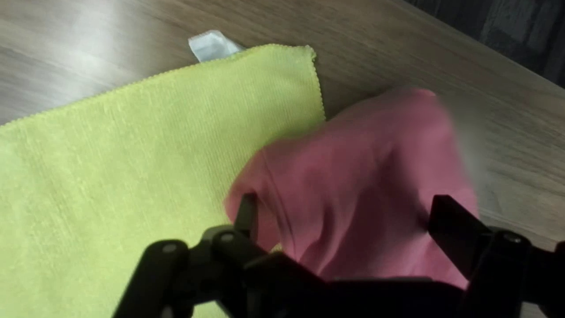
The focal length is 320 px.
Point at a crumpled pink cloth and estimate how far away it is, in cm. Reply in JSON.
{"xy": [366, 176], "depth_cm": 16.3}
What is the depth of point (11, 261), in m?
0.172
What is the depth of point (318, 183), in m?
0.159
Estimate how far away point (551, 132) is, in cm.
24.1
